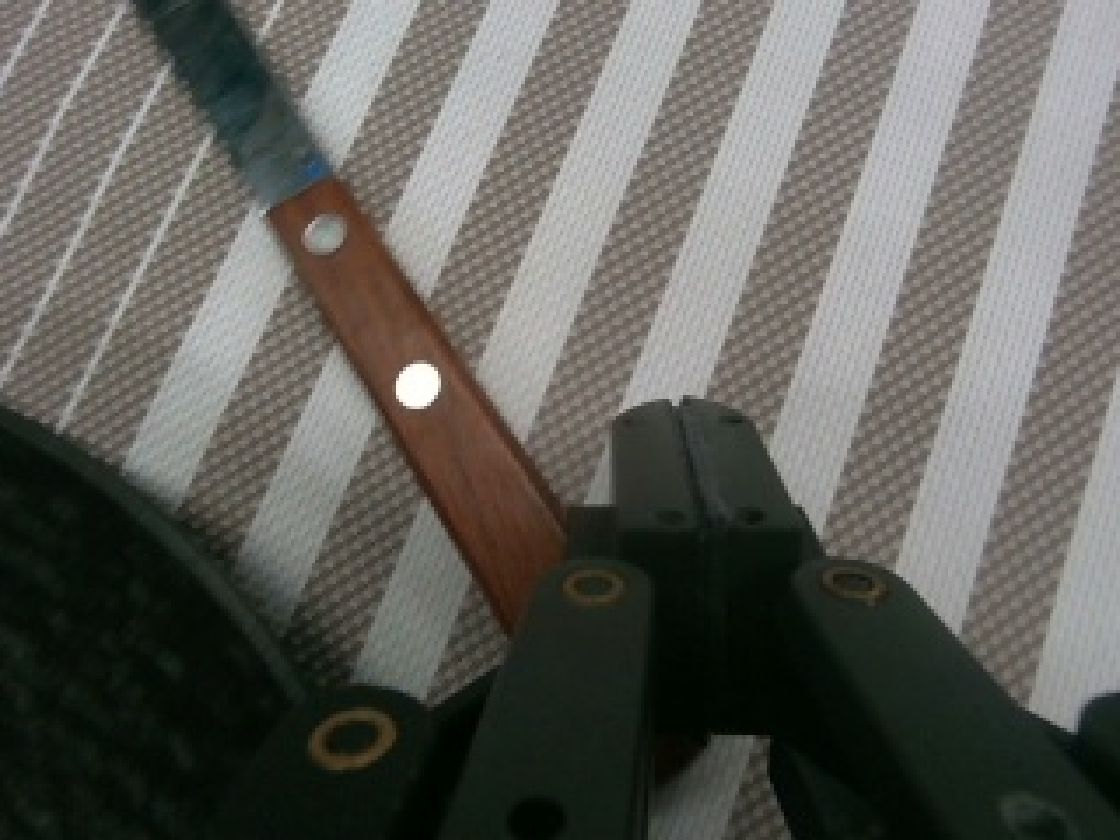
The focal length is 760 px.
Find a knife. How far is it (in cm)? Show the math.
Location: (386, 351)
Edge pixels: (323, 316), (401, 270)
Apparent size = √((401 - 323)² + (316 - 270)²) = 91 px
True size ≈ 1.3 cm
Depth = focal length · true size / apparent size = 760 · 1.3 / 91 = 10.9 cm
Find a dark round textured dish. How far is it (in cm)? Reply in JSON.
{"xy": [22, 614], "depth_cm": 9.5}
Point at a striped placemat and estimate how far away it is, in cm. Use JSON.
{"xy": [911, 225], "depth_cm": 11.8}
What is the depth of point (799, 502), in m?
0.110
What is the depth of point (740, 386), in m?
0.114
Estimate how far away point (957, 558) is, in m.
0.108
